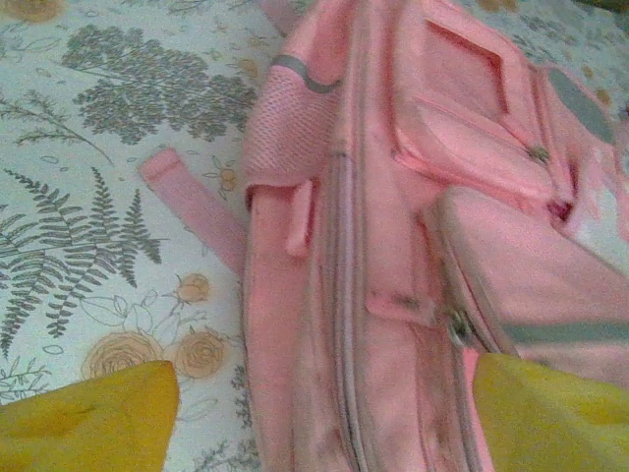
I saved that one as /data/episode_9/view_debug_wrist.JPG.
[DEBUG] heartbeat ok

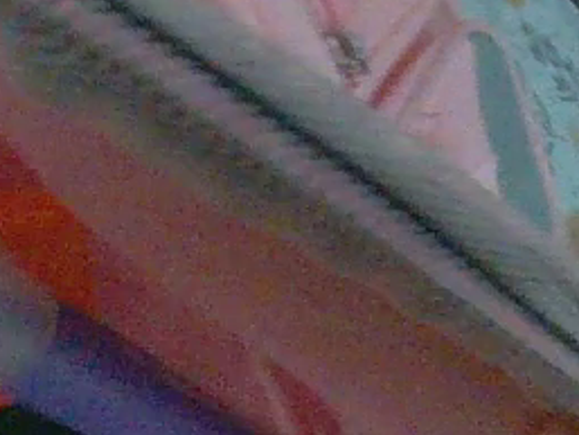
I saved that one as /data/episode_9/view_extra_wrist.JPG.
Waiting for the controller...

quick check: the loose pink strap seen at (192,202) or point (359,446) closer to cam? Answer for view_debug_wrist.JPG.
Point (359,446).
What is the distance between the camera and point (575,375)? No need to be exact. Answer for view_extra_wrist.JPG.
74 mm.
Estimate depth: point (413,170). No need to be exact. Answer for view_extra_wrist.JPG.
66 mm.
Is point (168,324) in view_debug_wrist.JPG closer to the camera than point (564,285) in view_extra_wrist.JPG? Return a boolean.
False
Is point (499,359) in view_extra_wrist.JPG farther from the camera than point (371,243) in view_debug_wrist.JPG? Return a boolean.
False
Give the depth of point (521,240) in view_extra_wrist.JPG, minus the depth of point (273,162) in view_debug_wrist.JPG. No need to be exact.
-148 mm.
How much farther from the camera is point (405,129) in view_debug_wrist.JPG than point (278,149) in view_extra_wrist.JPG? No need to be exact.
139 mm.
